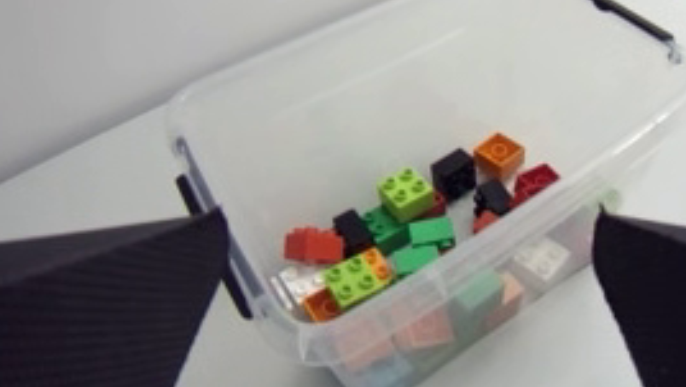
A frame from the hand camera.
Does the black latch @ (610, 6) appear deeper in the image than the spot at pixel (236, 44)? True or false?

False

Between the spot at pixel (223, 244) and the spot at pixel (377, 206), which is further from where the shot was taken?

The spot at pixel (377, 206)

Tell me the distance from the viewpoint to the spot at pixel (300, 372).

40.3 centimeters

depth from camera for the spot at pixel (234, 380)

40.5 centimeters

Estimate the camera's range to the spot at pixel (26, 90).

53.2 centimeters

